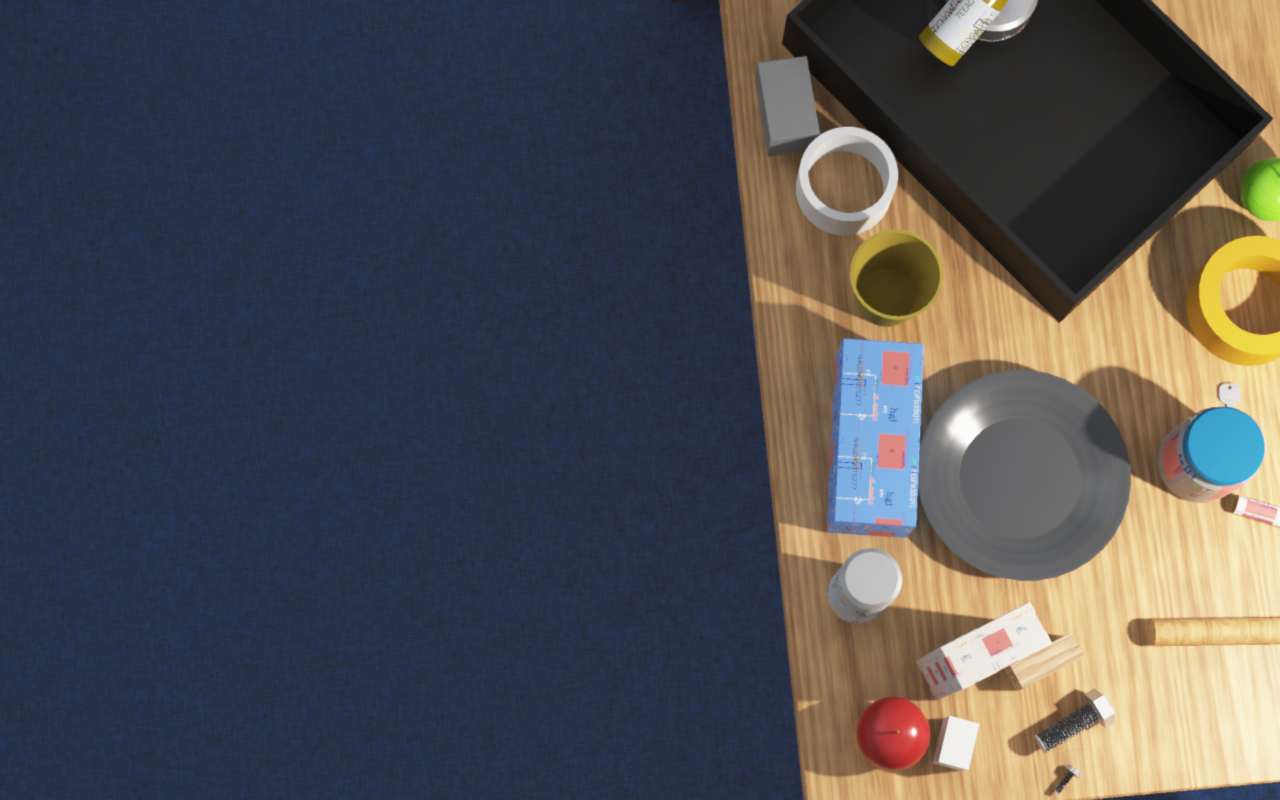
Check: the block at <786, 105> nearer than 3 feet to camera? -> no
Any idea how far the plate at <1024, 475> is from the bolt at <1067, 778>? -> approximately 0.9 feet
how about the spot at pixel <739, 295>, is it farther than 7 feet from the camera -> yes
Taking the plate at <1024, 475> as the reference, how far behind it is the spot at pixel <45, 655> in depth? -> approximately 2.4 feet
